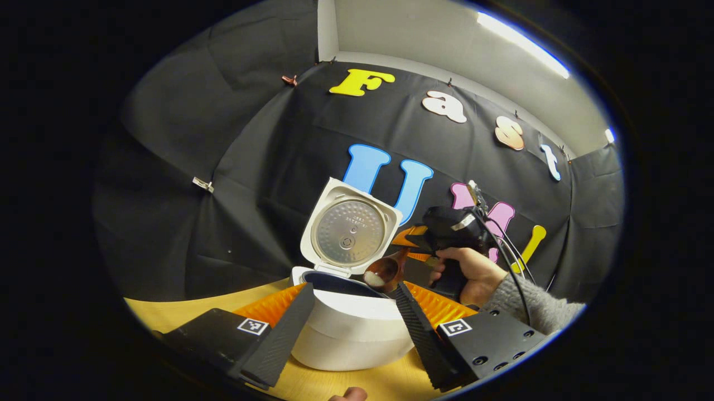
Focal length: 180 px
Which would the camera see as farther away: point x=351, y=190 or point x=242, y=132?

Between point x=351, y=190 and point x=242, y=132, the one lying at greater depth is point x=242, y=132.

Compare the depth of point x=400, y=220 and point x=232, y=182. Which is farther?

Seen from the camera, of point x=400, y=220 and point x=232, y=182 the further one is point x=232, y=182.

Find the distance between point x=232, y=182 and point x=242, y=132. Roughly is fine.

As the crow flies, point x=232, y=182 to point x=242, y=132 is 253 mm.

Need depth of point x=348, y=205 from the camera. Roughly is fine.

Relative to the camera, point x=348, y=205 sits at a depth of 451 mm.

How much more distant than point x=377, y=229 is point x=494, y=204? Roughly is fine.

Relative to the camera, point x=494, y=204 is deeper than point x=377, y=229 by 88 mm.

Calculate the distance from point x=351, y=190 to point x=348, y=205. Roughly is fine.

Measured point to point, point x=351, y=190 and point x=348, y=205 are 46 mm apart.

